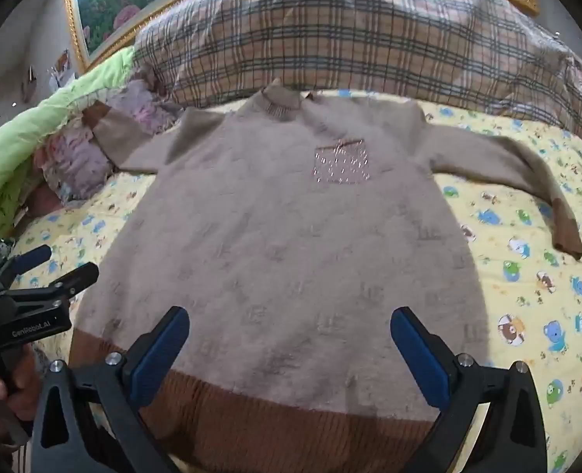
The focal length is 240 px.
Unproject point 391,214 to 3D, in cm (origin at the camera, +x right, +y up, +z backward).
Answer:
(11.4, 2.6, -25.3)

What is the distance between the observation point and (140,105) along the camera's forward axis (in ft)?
1.67

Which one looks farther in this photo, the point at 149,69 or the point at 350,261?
the point at 149,69

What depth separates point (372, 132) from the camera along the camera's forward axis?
354 millimetres

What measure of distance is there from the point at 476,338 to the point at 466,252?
0.306 feet

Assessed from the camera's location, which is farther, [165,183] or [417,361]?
[165,183]

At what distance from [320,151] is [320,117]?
3.29 inches

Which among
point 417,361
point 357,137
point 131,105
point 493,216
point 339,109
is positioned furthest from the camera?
point 131,105

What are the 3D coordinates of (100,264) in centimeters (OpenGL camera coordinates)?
(-27.4, -3.9, -26.2)

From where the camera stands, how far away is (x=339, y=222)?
26.1 centimetres

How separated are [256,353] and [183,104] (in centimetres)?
69.2

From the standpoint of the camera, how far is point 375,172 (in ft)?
0.99

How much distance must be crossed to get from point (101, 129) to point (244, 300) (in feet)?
1.96

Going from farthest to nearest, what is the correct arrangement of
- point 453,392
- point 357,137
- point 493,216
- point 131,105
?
point 131,105 → point 357,137 → point 493,216 → point 453,392

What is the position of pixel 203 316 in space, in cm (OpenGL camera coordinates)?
(-8.0, -7.4, -20.1)

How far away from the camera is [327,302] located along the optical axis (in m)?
0.20

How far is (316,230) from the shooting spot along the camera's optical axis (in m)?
0.26

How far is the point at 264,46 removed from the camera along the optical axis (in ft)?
1.37

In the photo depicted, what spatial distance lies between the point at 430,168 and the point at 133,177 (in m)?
0.58

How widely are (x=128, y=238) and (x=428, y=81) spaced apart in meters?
0.64

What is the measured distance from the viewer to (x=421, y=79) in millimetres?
379

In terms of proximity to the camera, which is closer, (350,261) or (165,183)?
(350,261)

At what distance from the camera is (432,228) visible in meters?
0.23
